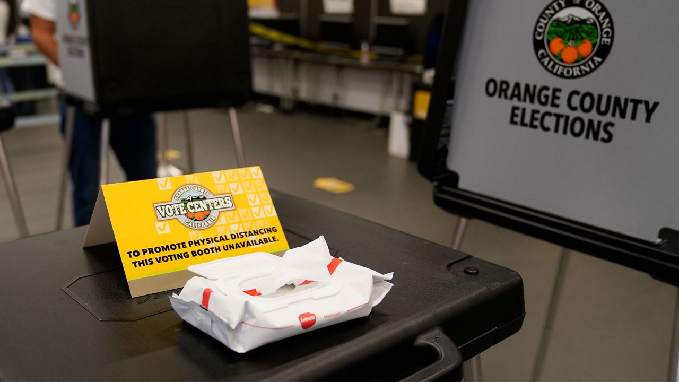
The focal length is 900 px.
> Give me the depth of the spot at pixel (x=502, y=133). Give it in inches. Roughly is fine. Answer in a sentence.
From where the picture was taken, the spot at pixel (x=502, y=133) is about 40in away.
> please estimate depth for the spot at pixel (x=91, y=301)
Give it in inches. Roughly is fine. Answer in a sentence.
The spot at pixel (x=91, y=301) has a depth from the camera of 31in.
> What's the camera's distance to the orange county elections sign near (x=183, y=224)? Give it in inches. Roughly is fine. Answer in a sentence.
In this image, the depth of the orange county elections sign near (x=183, y=224) is roughly 32in.
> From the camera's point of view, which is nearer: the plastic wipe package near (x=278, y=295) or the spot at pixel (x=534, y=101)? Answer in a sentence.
In the depth comparison of the plastic wipe package near (x=278, y=295) and the spot at pixel (x=534, y=101), the closer one is the plastic wipe package near (x=278, y=295).
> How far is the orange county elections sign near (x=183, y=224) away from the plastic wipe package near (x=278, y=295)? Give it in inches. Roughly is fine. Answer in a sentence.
As the crow flies, the orange county elections sign near (x=183, y=224) to the plastic wipe package near (x=278, y=295) is 5in.
